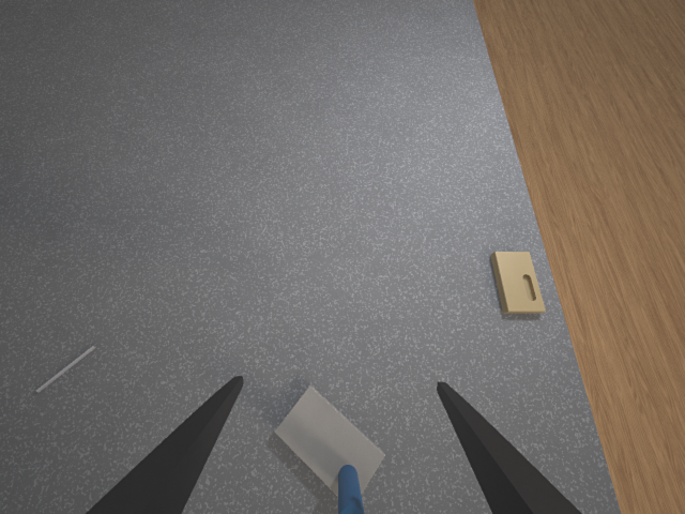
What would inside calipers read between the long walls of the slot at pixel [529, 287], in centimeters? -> approximately 0.9 centimetres
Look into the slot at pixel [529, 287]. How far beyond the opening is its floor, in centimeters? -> approximately 0.5 centimetres
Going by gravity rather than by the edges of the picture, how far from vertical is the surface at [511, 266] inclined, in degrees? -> approximately 90 deg
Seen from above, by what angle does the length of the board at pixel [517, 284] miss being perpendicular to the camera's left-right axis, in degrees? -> approximately 2 deg
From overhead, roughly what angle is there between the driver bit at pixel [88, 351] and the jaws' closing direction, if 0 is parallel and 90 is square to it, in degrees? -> approximately 47 deg
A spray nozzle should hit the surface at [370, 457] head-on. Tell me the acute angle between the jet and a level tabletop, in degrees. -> approximately 90 deg
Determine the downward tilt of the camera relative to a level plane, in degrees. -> approximately 68 deg
